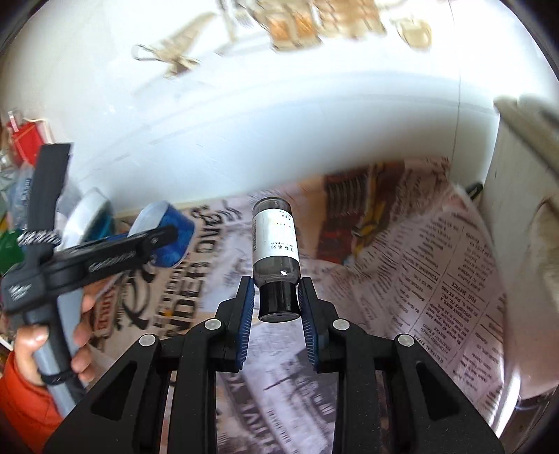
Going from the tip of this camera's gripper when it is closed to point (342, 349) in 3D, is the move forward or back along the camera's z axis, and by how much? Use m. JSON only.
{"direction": "back", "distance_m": 0.062}

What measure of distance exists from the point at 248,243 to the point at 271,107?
0.206 m

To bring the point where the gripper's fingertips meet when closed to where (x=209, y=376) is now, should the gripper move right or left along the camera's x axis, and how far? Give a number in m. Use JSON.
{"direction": "left", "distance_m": 0.021}

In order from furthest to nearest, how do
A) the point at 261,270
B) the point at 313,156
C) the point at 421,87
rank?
the point at 313,156 > the point at 421,87 > the point at 261,270

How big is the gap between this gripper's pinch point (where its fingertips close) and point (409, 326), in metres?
0.124

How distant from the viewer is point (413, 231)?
0.561 ft

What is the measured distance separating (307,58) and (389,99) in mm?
116

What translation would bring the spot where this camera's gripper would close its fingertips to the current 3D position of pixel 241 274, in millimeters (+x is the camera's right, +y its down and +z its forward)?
(-49, 26, 171)

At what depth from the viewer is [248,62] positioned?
208 millimetres

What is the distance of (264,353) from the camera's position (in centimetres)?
21.4

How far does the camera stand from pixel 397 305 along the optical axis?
161 millimetres

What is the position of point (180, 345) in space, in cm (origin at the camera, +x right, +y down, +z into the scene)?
(-3.5, 4.3, 6.7)

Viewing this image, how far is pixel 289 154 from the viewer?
302 millimetres

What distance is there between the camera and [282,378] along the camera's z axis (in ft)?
0.620

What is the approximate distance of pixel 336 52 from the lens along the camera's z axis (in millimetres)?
180

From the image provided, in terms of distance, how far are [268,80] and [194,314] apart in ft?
1.084

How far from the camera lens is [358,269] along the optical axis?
0.238 metres

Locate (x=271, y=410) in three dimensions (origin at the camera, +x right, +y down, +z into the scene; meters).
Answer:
(-0.002, 0.187, 0.165)

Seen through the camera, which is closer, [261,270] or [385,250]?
[261,270]

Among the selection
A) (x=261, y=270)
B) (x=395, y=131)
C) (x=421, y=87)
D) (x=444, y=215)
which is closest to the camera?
(x=261, y=270)

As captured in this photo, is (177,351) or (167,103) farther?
(167,103)

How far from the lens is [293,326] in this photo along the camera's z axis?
0.229 m

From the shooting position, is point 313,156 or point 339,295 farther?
point 313,156

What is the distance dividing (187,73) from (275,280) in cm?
29.9

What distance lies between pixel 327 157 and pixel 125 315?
427mm

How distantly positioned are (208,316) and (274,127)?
0.906 feet

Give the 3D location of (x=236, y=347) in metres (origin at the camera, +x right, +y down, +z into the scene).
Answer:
(-0.014, 0.042, 0.069)
